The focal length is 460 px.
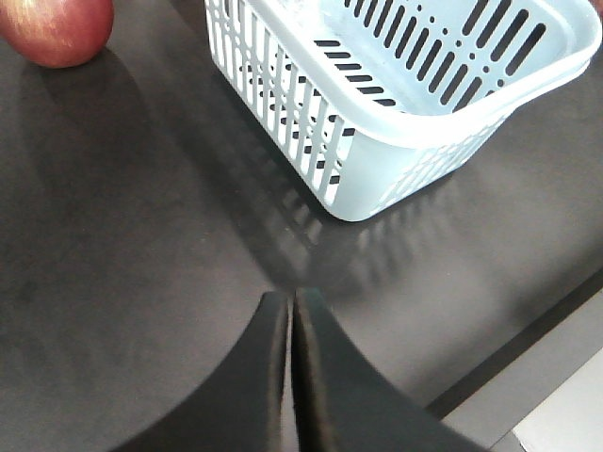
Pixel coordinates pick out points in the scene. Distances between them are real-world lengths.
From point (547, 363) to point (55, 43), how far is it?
0.408m

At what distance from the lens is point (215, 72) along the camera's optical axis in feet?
1.441

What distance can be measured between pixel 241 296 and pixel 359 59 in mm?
273

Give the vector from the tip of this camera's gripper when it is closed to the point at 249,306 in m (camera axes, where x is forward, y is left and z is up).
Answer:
(0.201, 0.028, -0.038)

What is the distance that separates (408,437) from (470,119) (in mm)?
215

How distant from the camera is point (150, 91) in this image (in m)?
0.416

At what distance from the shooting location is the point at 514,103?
26.1 cm

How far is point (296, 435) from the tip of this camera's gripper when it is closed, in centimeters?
19.7

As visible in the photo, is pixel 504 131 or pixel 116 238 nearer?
pixel 116 238

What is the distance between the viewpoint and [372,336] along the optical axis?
0.322 m

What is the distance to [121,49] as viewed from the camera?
0.441 metres

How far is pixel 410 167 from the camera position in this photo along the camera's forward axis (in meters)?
0.297

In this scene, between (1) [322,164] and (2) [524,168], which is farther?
(2) [524,168]

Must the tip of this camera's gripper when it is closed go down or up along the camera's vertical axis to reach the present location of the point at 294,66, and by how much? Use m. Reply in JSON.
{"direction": "up", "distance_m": 0.119}

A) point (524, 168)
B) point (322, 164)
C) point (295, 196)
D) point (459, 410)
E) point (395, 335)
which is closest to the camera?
point (459, 410)

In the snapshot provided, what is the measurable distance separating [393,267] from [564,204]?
0.174 m

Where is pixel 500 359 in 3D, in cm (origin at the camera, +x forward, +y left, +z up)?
(31.3, -14.0, -10.0)

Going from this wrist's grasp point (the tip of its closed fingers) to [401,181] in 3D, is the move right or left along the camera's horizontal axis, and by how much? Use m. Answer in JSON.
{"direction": "right", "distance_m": 0.076}

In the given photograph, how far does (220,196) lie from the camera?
0.366 meters

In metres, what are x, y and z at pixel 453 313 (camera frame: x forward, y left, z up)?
(0.338, -0.118, -0.076)

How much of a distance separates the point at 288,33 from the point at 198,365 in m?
0.207

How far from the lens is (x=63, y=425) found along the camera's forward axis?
0.881 ft

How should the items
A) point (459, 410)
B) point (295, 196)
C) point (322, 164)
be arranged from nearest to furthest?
1. point (459, 410)
2. point (322, 164)
3. point (295, 196)

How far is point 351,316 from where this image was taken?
0.327 meters

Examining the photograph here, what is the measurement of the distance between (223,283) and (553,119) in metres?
0.358

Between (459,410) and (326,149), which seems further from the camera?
(326,149)

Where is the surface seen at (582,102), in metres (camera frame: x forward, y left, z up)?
(0.475, -0.295, 0.107)
